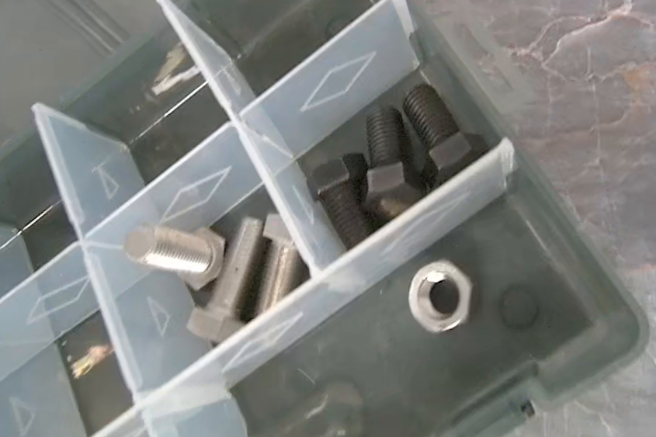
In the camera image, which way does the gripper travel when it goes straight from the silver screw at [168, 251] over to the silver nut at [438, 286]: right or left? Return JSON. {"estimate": "right"}
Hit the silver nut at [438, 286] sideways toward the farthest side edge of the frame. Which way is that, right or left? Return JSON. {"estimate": "left"}
